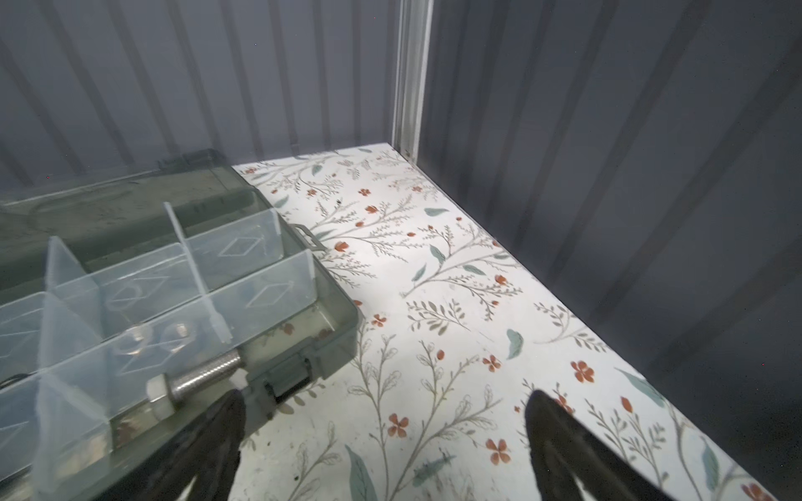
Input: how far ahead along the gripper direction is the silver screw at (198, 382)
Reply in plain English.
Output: Around 6.4 centimeters to go.
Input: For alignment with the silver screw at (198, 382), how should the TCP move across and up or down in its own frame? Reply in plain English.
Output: Shift 11.9 centimeters to the left and 6.9 centimeters down.
